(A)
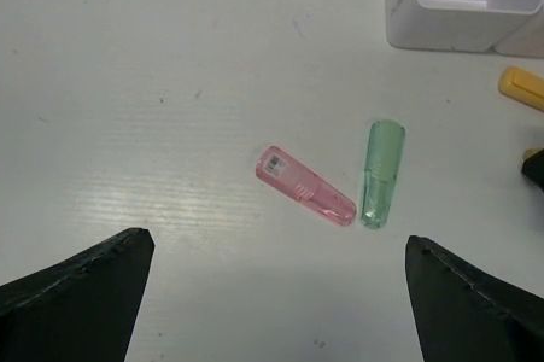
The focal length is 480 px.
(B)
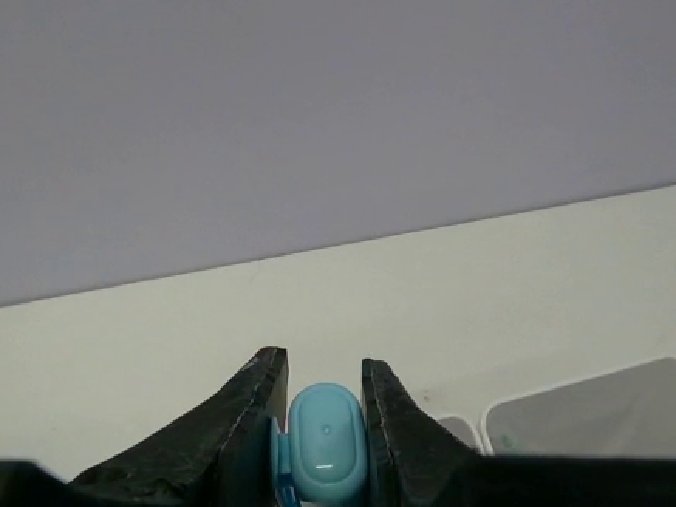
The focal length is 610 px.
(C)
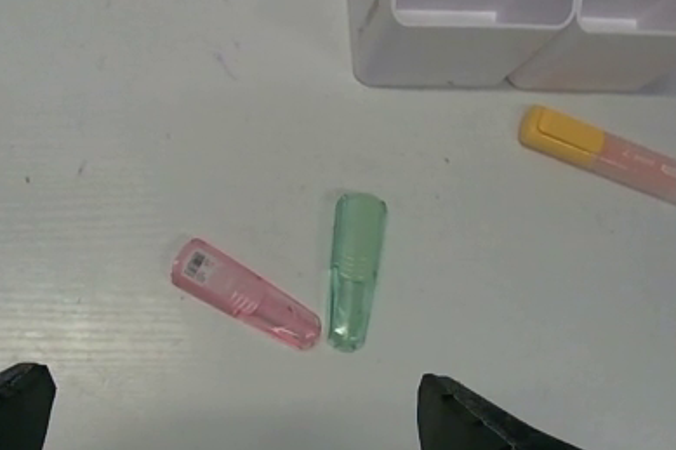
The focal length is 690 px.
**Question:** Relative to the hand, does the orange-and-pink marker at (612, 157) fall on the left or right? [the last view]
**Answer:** Right

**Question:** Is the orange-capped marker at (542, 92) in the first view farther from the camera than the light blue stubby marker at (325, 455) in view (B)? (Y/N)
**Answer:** Y

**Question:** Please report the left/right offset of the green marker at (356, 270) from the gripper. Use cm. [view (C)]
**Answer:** 5.8 cm right

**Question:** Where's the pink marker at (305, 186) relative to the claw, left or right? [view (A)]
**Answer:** Right

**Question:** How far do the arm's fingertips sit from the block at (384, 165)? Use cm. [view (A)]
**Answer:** 23.5 cm

